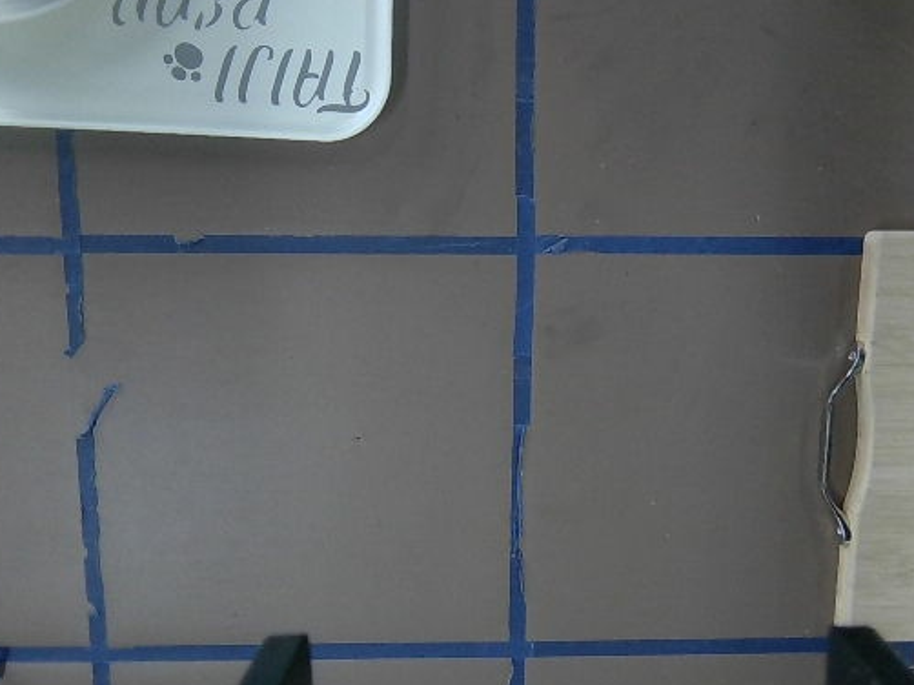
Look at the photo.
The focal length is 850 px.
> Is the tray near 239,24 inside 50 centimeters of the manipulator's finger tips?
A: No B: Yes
B
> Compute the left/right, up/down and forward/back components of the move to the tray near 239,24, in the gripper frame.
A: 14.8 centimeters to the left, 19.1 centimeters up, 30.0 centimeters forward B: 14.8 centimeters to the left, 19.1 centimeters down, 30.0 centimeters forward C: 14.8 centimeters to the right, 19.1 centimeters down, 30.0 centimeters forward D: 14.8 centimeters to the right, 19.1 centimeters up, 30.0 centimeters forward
A
